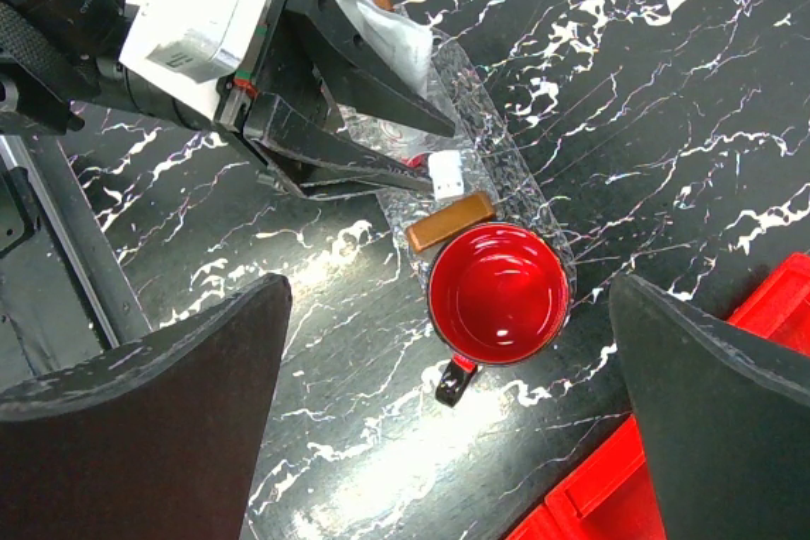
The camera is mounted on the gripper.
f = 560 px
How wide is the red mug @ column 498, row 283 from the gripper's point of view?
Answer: 8.7 cm
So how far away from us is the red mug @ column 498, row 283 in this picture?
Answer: 37.3 cm
